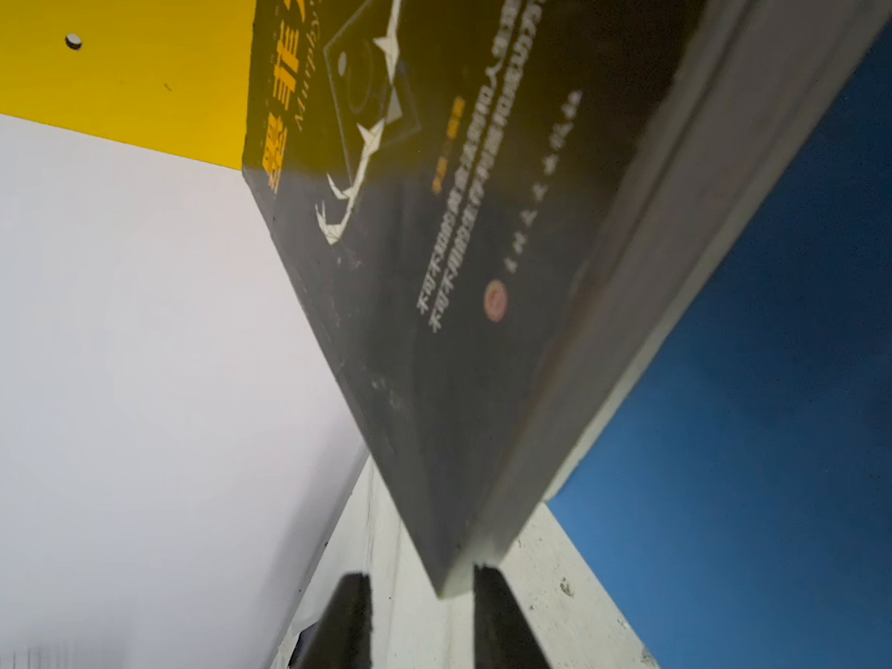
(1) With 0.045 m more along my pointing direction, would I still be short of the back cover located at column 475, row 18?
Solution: No
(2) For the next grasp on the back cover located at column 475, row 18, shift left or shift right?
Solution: It's right for the back cover located at column 475, row 18.
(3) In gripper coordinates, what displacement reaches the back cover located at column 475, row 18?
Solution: Move the gripper 0.011 m right, 0.090 m up and 0.031 m forward.
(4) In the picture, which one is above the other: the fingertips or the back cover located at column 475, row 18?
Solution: In the picture, the back cover located at column 475, row 18 is above the fingertips.
